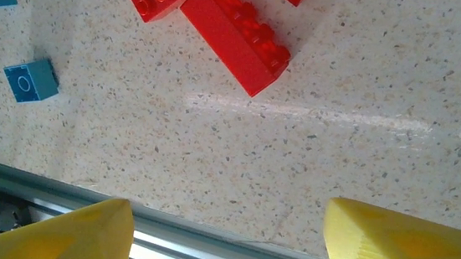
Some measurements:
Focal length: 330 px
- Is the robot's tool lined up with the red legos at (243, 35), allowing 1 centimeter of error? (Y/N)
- N
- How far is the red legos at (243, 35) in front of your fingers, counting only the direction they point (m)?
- 0.099 meters
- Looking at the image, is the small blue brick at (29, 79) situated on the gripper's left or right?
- Left
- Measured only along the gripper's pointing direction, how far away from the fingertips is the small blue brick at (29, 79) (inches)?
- 6.8 inches
